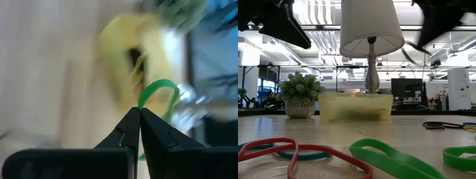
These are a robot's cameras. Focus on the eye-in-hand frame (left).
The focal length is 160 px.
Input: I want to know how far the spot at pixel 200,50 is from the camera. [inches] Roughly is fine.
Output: 105 in
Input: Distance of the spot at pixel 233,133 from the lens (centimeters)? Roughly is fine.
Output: 224 cm
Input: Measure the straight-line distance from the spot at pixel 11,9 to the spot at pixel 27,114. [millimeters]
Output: 137 mm
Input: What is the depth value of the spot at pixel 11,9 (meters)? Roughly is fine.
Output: 0.21 m
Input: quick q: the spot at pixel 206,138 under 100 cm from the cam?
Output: no
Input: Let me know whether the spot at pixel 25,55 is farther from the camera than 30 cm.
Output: no
